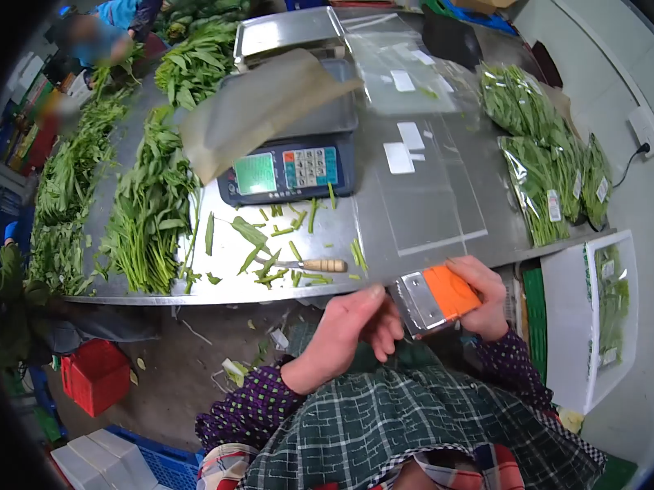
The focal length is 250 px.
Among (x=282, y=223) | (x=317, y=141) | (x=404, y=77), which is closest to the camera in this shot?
(x=317, y=141)

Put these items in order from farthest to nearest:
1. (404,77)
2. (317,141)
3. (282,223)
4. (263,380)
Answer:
(404,77) > (282,223) > (317,141) > (263,380)

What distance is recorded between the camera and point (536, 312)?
0.665m

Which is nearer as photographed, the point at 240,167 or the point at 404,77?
the point at 240,167

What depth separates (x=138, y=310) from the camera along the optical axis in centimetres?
130.2

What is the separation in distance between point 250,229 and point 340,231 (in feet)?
0.683

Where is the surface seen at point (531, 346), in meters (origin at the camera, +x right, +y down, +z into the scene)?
(0.801, 0.424, 0.691)

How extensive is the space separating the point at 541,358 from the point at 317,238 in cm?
95.8

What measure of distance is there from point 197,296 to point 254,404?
0.358 metres

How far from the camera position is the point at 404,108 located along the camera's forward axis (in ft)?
2.029

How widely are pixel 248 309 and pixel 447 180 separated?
1.200 m

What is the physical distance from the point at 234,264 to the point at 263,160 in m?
0.241

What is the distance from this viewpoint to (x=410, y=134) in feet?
1.983

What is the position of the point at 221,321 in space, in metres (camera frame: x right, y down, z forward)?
(-0.617, 0.442, 1.318)

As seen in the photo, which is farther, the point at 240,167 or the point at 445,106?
the point at 445,106

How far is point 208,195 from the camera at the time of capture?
1.951 feet

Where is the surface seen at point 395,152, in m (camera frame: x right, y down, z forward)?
(0.170, -0.236, 0.592)

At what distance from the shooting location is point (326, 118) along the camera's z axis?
1.523 ft

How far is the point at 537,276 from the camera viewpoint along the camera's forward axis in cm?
65.9

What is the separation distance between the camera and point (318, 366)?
233 mm

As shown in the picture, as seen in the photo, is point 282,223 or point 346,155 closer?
point 346,155

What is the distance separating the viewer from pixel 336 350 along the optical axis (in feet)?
0.736

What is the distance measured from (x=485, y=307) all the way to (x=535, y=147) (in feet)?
2.124
